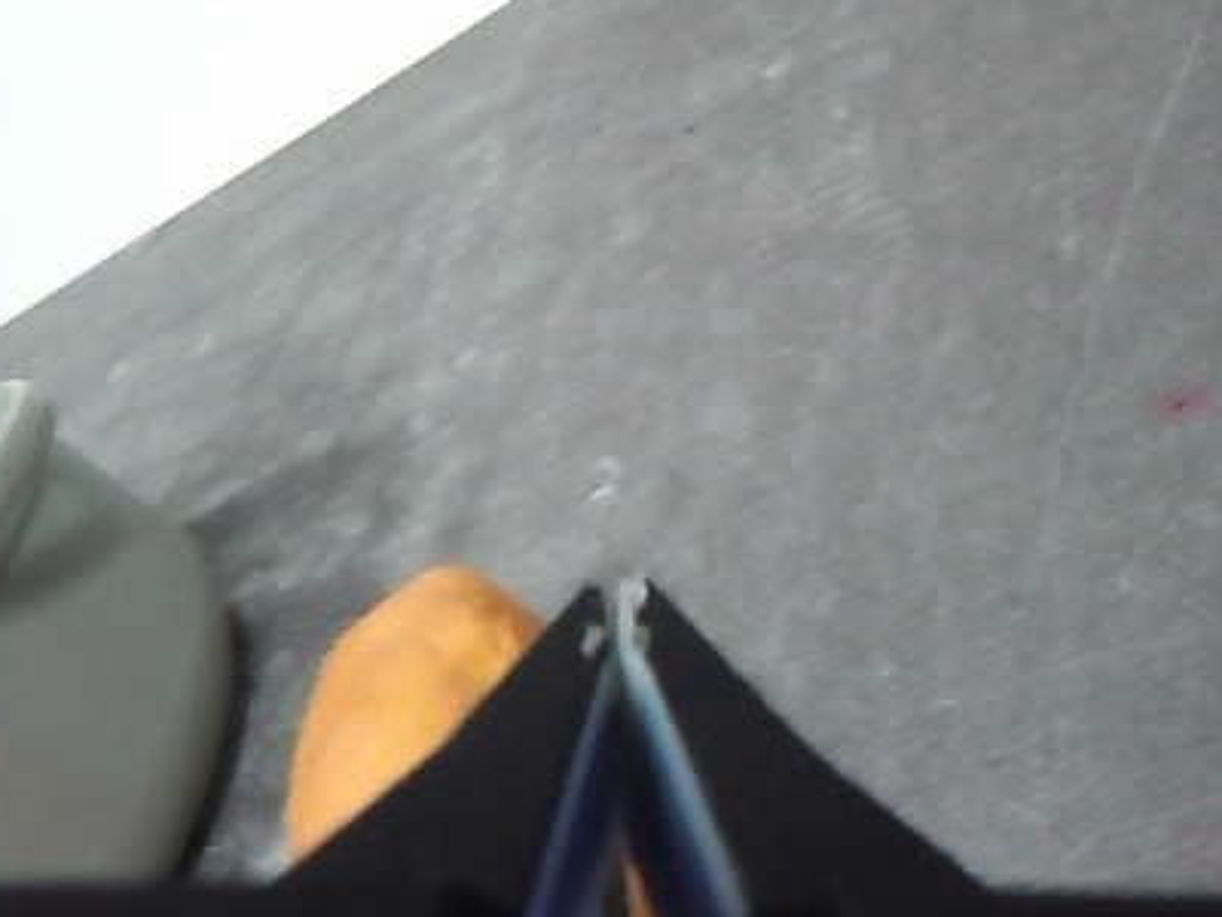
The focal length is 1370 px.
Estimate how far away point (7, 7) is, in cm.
84.2
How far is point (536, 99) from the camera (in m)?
0.648
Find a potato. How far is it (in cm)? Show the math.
Pixel: (398, 707)
Endpoints: (289, 795), (496, 588)
Size in pixels = sqrt((496 - 289)^2 + (795 - 588)^2) = 293 px
Actual size ≈ 5.9 cm
Distance = focal length * actual size / size in pixels = 1370 * 5.9 / 293 = 27.6 cm
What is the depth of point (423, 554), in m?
0.417
